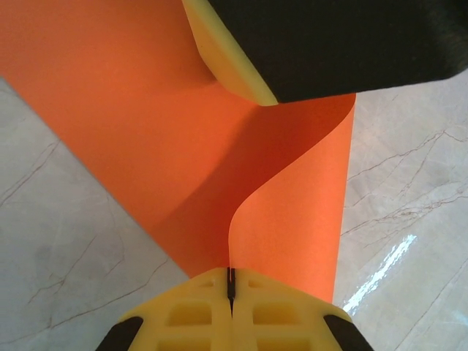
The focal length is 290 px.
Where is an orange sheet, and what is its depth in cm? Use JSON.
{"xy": [192, 157], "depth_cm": 10.3}
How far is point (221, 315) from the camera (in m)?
0.06
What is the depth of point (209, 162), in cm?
10.6
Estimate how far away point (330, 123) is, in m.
0.11
